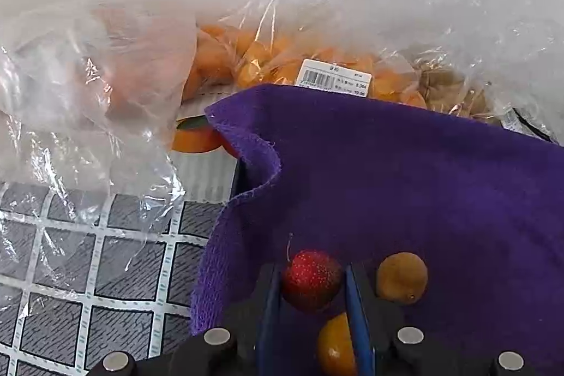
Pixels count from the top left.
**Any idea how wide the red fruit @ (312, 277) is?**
It measures about 1.9 cm.

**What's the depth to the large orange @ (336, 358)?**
The camera is 11.9 cm from the large orange @ (336, 358).

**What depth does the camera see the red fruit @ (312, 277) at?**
Estimated at 11.2 cm.

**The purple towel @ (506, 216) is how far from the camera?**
22.3 cm, roughly.

